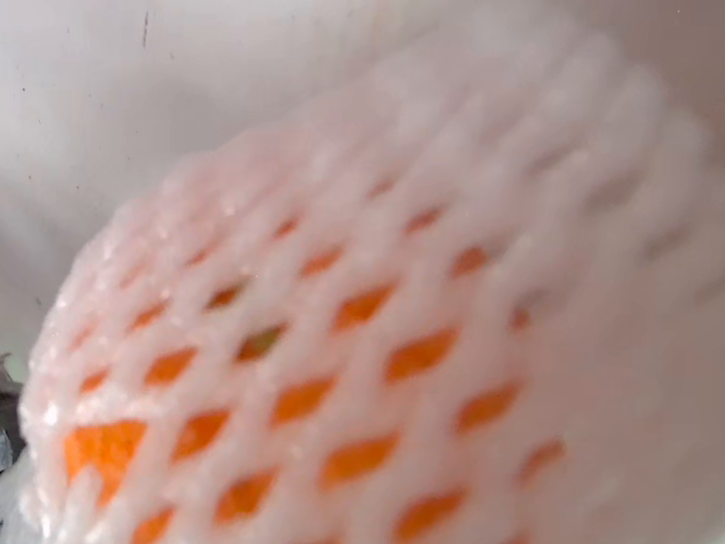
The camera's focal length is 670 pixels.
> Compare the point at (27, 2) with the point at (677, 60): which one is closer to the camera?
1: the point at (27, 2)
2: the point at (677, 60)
2: the point at (677, 60)
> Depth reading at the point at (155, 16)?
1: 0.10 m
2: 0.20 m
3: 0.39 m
2: 0.20 m
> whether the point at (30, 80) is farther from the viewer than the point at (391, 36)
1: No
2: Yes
2: Yes
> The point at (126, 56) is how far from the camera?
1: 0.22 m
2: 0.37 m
1: 0.22 m
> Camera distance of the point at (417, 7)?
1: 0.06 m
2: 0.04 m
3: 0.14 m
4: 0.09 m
3: 0.14 m
